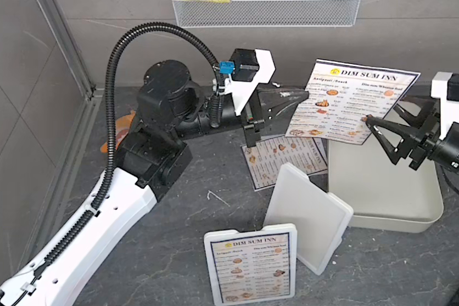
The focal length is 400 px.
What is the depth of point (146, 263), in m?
0.890
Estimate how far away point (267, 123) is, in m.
0.573
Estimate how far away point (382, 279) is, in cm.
86.5
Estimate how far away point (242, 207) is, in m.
0.976
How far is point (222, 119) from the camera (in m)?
0.541
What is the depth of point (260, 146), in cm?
109.2
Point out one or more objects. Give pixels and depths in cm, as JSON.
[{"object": "dim sum inn menu sheet", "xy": [255, 267], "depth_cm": 76.7}, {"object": "front white menu holder", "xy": [259, 265], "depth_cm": 76.3}, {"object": "rear menu holder with menu", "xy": [322, 218], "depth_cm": 75.2}]
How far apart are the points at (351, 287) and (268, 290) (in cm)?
18.3
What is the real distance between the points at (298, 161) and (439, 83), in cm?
54.5
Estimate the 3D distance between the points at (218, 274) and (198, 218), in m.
0.211
